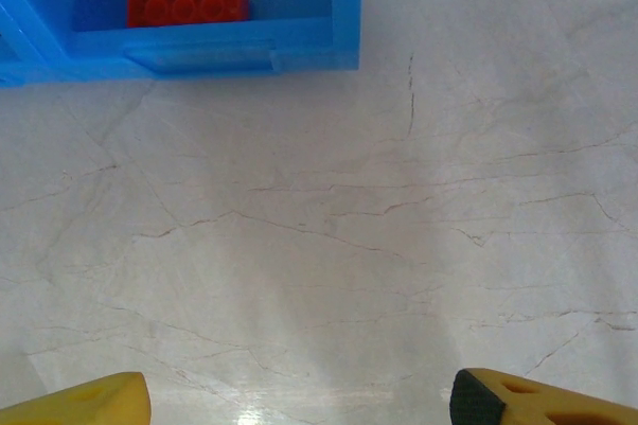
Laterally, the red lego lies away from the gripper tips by 7.7 cm left.
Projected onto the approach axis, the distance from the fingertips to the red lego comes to 19.0 cm.
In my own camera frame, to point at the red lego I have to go up.
